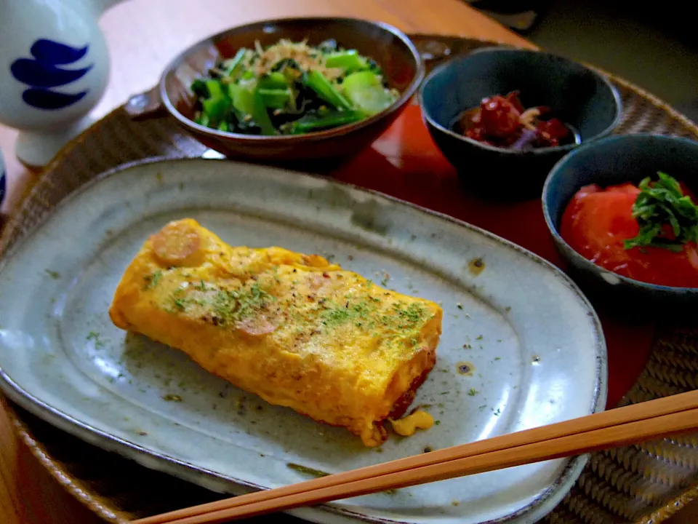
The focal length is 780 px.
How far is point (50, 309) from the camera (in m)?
0.35
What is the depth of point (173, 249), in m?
0.34
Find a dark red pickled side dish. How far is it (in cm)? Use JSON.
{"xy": [512, 124], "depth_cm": 37.4}
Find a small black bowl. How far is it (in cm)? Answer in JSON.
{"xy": [534, 89], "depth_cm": 41.4}
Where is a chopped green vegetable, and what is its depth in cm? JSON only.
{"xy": [289, 90], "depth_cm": 42.4}
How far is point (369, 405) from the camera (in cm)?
29.4
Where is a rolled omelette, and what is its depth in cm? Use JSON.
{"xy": [283, 326], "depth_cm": 31.6}
